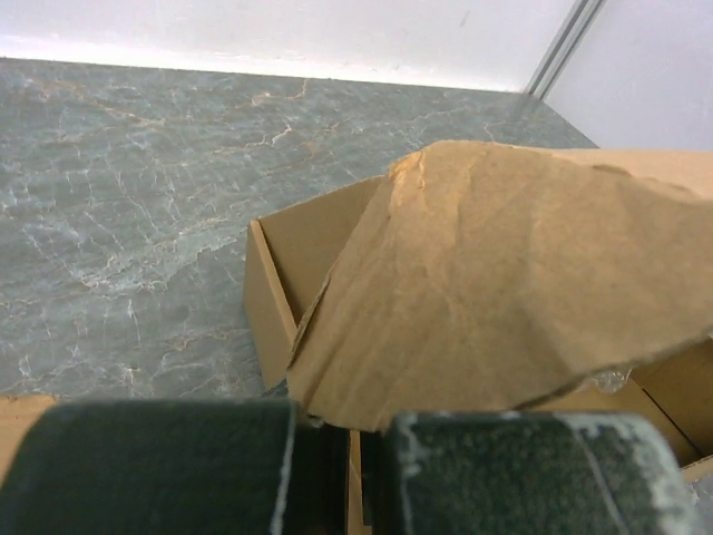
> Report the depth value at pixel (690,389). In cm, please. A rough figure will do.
About 28 cm from the camera.
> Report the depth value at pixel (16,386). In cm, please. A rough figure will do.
About 21 cm from the camera.
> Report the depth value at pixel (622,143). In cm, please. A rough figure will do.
About 66 cm from the camera.
